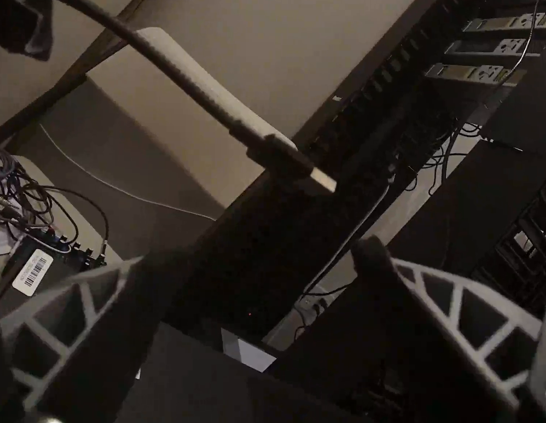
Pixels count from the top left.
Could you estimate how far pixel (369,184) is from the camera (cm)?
Roughly 110.6 cm from the viewpoint.
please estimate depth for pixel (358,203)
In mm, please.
It's about 1129 mm away.
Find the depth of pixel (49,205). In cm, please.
Somewhere near 66.7 cm.
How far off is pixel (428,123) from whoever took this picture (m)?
Close to 1.075 m.
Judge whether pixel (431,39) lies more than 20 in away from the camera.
yes
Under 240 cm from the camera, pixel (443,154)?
yes
